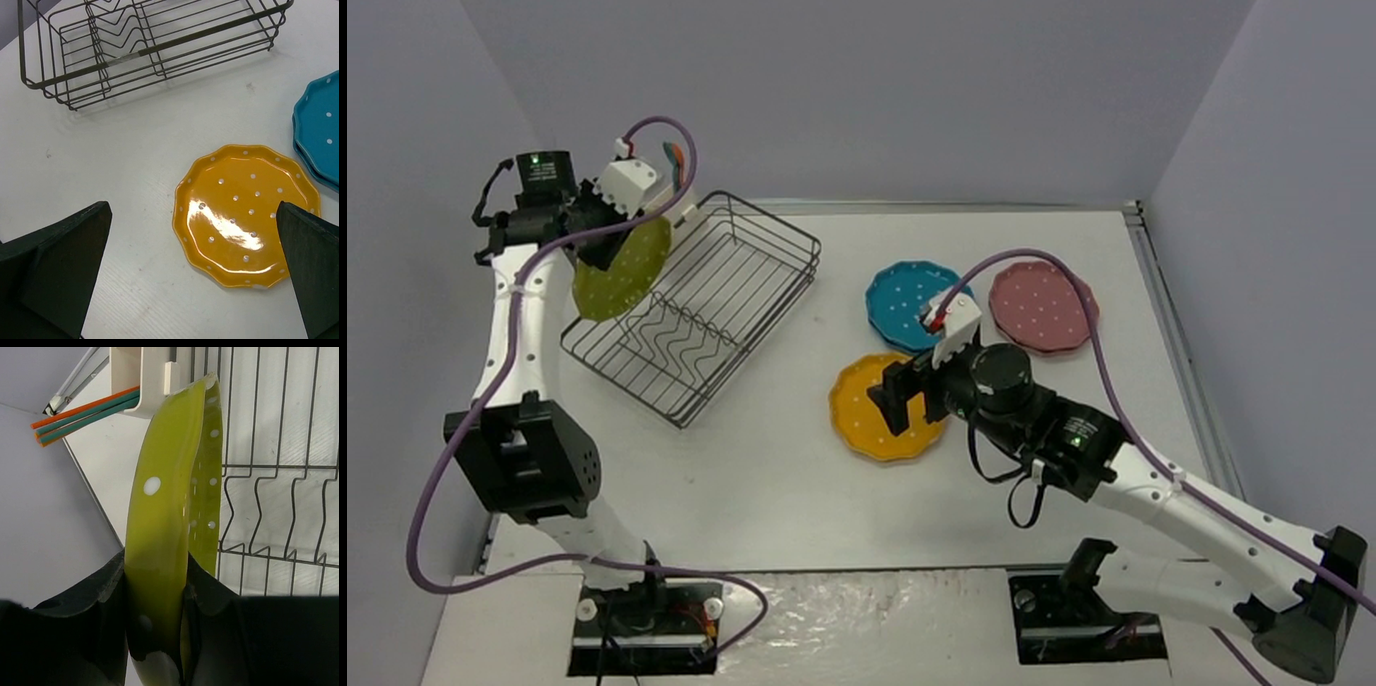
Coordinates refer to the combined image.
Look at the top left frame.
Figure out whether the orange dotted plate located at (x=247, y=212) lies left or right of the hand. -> right
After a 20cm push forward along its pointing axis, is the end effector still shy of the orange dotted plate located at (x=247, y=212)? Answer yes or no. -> no
